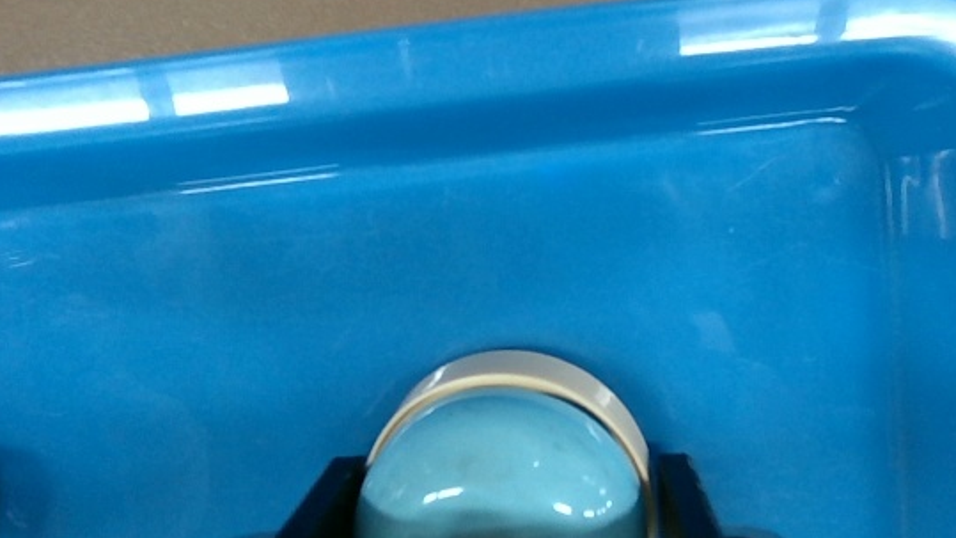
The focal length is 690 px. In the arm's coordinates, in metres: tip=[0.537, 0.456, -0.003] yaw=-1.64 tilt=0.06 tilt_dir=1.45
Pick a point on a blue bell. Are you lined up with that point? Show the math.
Blue bell: at (509, 496)
Spot straight below the gripper: (510, 481)
Offset right in the picture: about 0.005 m
Offset up in the picture: about 0.018 m (measured parallel to the ground, though from here the point appears below the landing spot)
Picture right, in the arm's axes = (cos(yaw), sin(yaw)) = (cos(-1.64), sin(-1.64)) = (-0.069, -0.998)
Picture up, in the arm's axes = (-sin(yaw), cos(yaw)) = (0.998, -0.069)
Move = offset right * picture right + offset up * picture up = 0.005 * (-0.069, -0.998) + 0.018 * (0.998, -0.069) = (0.018, -0.006) m
Target = tip + move = (0.537, 0.456) + (0.018, -0.006) = (0.555, 0.450) m
Length of the move = sqrt(0.018^2 + (-0.006)^2) = 0.019 m
Lined up (within 0.02 m)? 0.019 < 0.02, so yes
